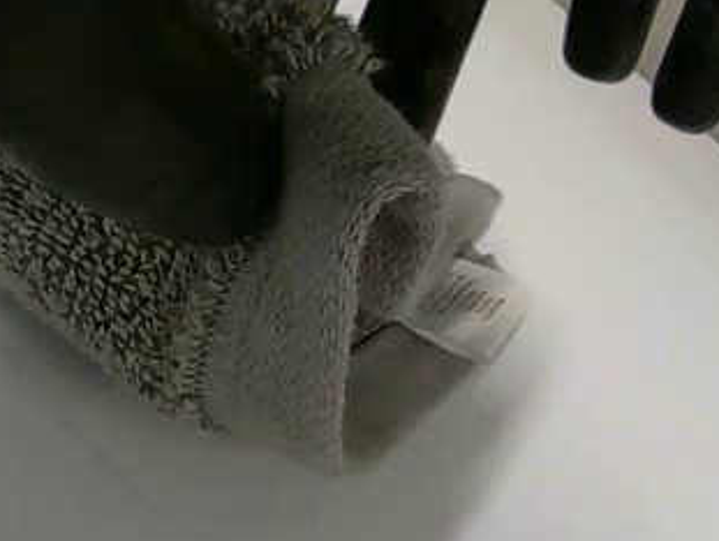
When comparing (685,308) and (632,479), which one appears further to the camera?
(685,308)

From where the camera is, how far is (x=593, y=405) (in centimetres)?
32.8

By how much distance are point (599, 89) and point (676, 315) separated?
191mm

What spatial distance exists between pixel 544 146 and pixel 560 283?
0.346 ft

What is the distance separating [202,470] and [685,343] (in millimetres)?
245

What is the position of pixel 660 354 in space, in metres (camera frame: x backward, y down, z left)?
(-0.376, 0.035, -0.123)

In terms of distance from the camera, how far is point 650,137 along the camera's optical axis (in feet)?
1.769

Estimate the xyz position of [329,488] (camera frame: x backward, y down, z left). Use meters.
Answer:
(-0.243, 0.059, 0.008)

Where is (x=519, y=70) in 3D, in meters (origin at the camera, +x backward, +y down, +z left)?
(-0.500, -0.107, -0.086)

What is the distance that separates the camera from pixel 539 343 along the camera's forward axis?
0.336m

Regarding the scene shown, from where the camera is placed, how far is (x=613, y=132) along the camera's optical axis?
0.511m

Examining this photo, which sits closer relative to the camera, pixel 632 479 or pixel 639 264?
pixel 632 479

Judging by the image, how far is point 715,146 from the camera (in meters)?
0.588

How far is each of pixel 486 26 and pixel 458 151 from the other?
0.479 feet

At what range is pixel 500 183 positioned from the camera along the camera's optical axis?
1.321ft

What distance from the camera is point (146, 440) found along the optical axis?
22.2 centimetres

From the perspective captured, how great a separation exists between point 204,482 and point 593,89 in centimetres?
39.7

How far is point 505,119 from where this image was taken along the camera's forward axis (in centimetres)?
45.0

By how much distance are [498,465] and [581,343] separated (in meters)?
0.086

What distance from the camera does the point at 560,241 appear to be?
39.6 centimetres
